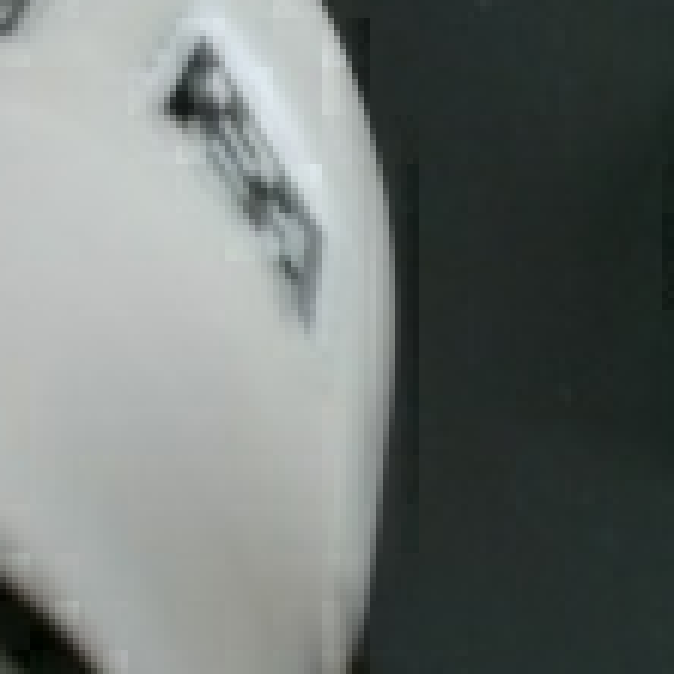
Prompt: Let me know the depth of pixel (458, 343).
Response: 16.1 cm from the camera.

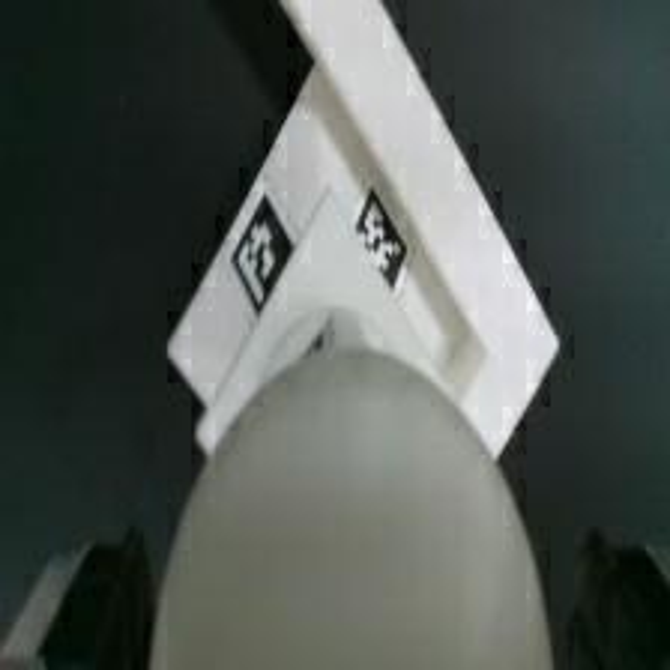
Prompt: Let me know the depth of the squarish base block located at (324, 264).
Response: 13.2 cm from the camera.

